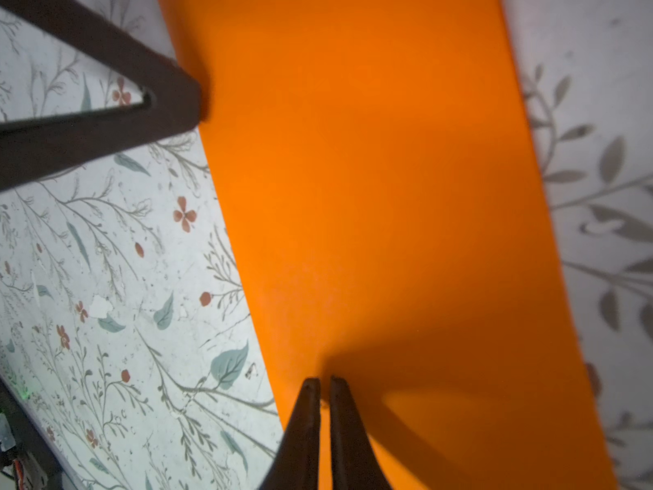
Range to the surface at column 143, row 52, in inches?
around 3.1 in
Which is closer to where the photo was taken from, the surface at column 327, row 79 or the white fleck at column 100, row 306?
the surface at column 327, row 79
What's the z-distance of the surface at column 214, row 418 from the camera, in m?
around 0.136 m
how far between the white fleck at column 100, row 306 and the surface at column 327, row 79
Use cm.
around 18.8 cm
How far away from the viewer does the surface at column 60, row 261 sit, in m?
around 0.187 m
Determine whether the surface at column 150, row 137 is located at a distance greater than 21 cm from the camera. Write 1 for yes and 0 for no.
0
